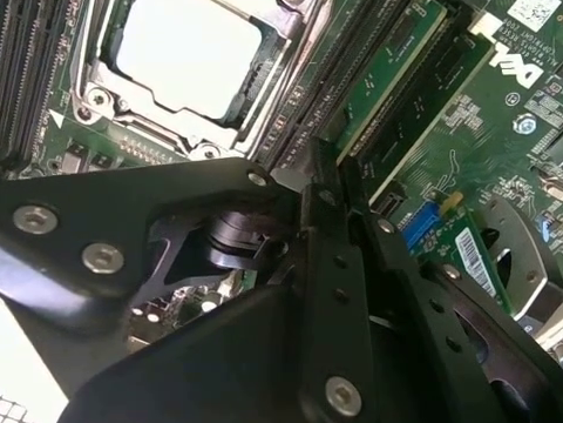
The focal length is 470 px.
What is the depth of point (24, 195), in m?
0.077
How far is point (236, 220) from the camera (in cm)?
11.3
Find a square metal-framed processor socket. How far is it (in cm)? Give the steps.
Pixel: (203, 24)
Opposite edges: (88, 12), (307, 59)
Span in pixels = √((307 - 88)² + (59 - 12)²) = 224 px
Real span ≈ 7.8 cm
Distance from the camera = focal length × real span / span in pixels = 470 × 7.8 / 224 = 16.4 cm
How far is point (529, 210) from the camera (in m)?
0.193
